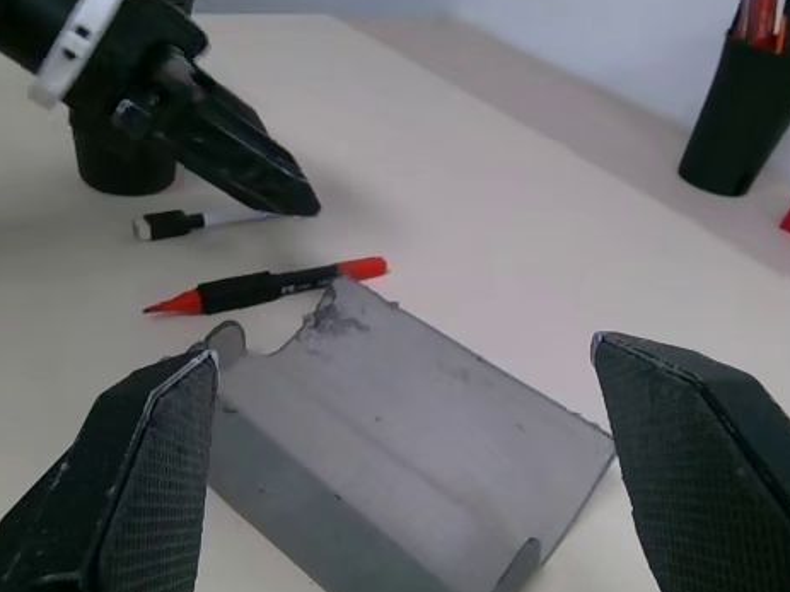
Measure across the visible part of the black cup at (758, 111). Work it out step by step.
Physical size ≈ 11.6 cm
Edge pixels: (727, 195), (779, 55)
Size in pixels = √((779 − 727)² + (195 − 55)²) = 149 px
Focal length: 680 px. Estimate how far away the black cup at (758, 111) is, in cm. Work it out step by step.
Distance = focal length × physical size / size in pixels = 680 × 11.6 / 149 = 52.9 cm
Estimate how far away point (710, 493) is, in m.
0.071
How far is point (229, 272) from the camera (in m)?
0.371
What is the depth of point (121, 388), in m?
0.079
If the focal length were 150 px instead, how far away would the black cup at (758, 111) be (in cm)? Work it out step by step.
Distance = focal length × physical size / size in pixels = 150 × 11.6 / 149 = 11.7 cm
